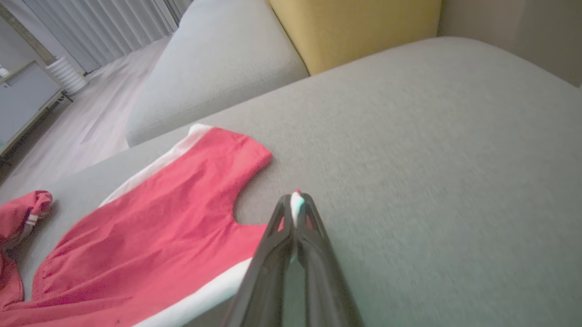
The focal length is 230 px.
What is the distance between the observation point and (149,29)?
314.2 cm

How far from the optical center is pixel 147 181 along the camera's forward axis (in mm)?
327

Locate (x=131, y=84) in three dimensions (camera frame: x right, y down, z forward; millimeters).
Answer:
(-1490, -734, 2169)

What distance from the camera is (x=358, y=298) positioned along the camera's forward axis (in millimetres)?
180

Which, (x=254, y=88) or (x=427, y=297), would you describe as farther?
(x=254, y=88)

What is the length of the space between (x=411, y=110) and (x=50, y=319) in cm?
45.6

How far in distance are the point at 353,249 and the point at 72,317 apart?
0.269 metres

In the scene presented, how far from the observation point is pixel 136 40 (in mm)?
3199

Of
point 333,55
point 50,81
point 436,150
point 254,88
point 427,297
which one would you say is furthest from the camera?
point 50,81

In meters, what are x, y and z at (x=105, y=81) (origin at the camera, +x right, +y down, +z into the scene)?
(-2.110, -0.933, 2.622)

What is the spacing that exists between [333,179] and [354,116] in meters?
0.111

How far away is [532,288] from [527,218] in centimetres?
6.0

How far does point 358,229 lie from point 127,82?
110.69 inches

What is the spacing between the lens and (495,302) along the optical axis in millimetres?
154

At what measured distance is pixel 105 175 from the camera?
42.9 cm

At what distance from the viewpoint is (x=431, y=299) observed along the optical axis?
0.165 m

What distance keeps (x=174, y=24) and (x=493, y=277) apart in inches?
153.64

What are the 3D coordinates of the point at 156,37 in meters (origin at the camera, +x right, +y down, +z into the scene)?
(-1.839, -1.724, 3.215)

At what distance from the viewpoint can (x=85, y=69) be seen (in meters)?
3.266

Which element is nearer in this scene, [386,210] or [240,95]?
[386,210]

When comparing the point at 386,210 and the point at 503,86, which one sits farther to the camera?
the point at 503,86

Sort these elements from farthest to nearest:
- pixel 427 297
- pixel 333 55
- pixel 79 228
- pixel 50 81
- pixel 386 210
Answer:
pixel 50 81 → pixel 333 55 → pixel 79 228 → pixel 386 210 → pixel 427 297

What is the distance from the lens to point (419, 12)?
0.506m
